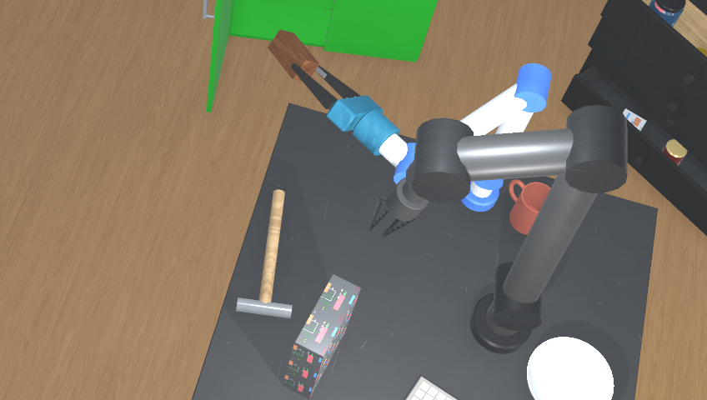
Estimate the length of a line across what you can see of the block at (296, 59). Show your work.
True size: about 11.2 cm
Edge pixels: (276, 34), (310, 76)
Apparent size = sqrt((310 - 276)^2 + (76 - 34)^2) = 54 px
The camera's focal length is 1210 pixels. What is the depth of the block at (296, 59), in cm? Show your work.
Depth = focal length * true size / apparent size = 1210 * 11.2 / 54 = 251.0 cm
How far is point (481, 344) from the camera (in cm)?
248.1
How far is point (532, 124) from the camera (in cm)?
378.5
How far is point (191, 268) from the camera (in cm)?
336.3
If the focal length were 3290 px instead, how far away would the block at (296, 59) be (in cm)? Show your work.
Depth = focal length * true size / apparent size = 3290 * 11.2 / 54 = 682.4 cm
